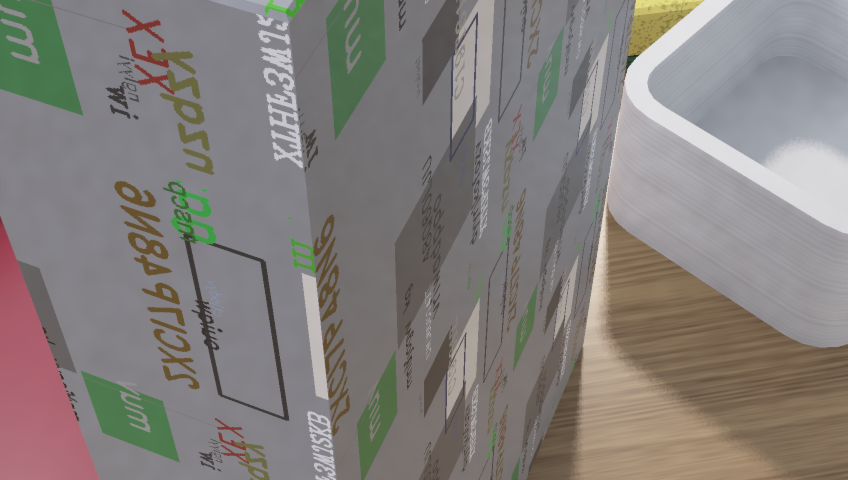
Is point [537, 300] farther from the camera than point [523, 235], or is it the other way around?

point [537, 300]

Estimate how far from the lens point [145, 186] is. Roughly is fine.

19 cm

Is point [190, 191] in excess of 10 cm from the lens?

yes

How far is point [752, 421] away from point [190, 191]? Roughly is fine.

34 cm

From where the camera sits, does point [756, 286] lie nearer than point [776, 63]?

yes

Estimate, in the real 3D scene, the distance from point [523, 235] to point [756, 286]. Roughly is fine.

20 cm

